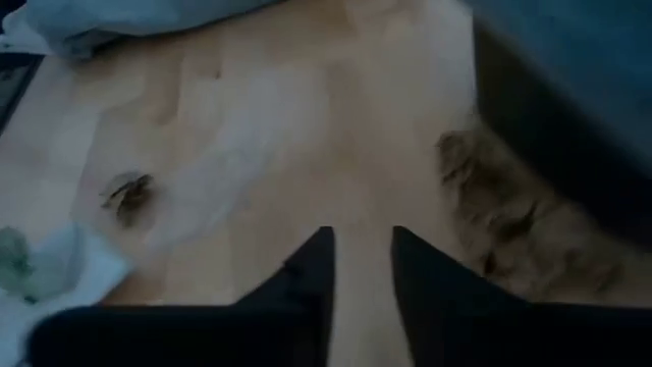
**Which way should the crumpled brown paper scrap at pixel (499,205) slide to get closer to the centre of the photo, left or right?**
left

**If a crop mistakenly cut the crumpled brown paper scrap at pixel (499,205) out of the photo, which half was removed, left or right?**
right

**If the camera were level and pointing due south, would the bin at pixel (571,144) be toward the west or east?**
west

